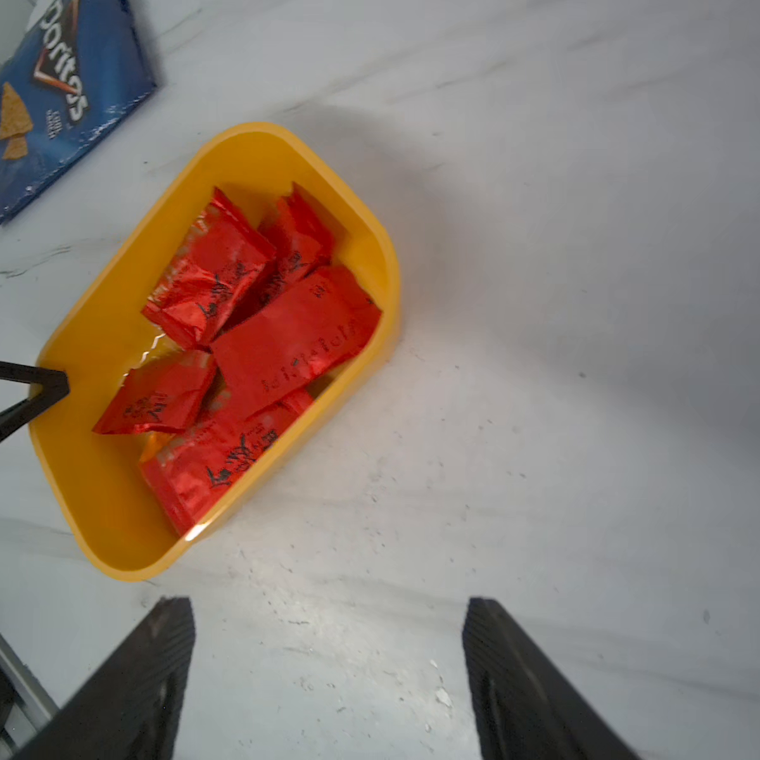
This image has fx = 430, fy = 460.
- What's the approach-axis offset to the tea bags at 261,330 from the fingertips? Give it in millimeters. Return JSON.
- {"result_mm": 176}
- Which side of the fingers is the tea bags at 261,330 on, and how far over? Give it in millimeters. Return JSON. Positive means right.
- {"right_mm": -44}
